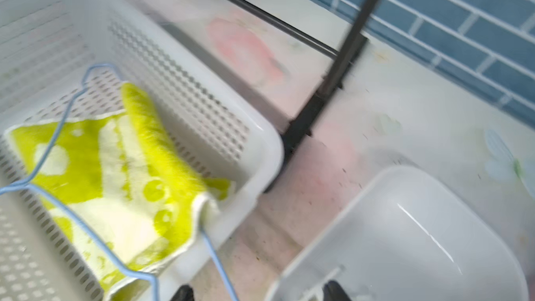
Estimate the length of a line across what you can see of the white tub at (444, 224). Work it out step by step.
Actual span ≈ 22.5 cm
Edges: (289, 267), (521, 267)
Apparent span = 521 - 289 = 232 px
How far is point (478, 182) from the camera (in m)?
0.371
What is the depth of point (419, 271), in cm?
30.2
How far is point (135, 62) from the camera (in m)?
0.356
